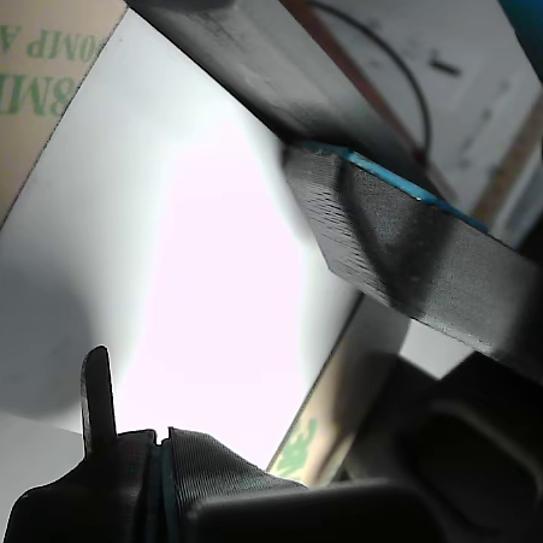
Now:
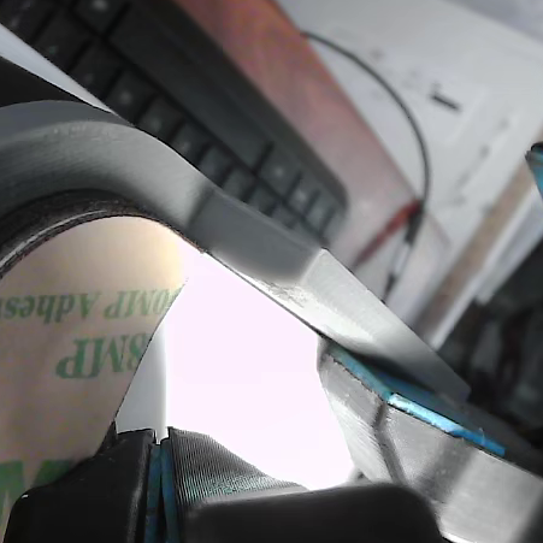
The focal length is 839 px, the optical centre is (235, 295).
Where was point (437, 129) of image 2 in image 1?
[437, 93]
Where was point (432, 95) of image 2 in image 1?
[432, 61]
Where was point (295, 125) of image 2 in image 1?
hidden
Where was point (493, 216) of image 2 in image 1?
[499, 177]
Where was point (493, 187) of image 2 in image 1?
[497, 149]
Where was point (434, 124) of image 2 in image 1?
[434, 88]
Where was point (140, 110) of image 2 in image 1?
hidden
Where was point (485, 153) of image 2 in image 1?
[488, 116]
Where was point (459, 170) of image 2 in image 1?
[462, 134]
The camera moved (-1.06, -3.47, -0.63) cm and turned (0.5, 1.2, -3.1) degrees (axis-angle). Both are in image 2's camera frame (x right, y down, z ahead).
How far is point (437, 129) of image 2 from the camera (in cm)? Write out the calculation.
Match in image 1: (437, 93)
Lens distortion: too large to triangulate
Depth ≈ 176.7 cm
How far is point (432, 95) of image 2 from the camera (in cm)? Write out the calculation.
Match in image 1: (432, 61)
Lens distortion: too large to triangulate
Depth ≈ 180.3 cm
